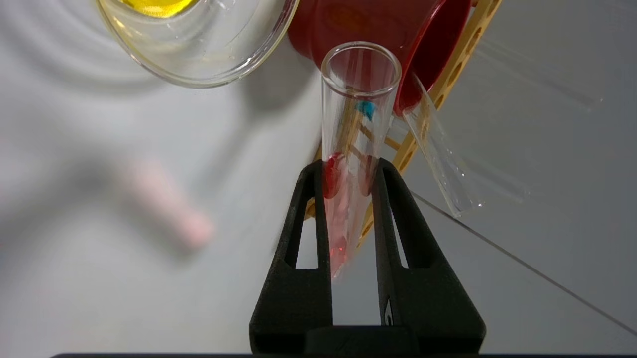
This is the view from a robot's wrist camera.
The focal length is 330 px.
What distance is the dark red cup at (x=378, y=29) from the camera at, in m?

about 0.166 metres

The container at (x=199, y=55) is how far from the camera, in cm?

about 16.8 centimetres

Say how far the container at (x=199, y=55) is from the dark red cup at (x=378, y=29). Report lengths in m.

about 0.094 metres

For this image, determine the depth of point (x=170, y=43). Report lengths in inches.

about 6.0 inches

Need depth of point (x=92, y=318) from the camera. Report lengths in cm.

about 21.1 centimetres

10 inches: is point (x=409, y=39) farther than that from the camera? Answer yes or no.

no

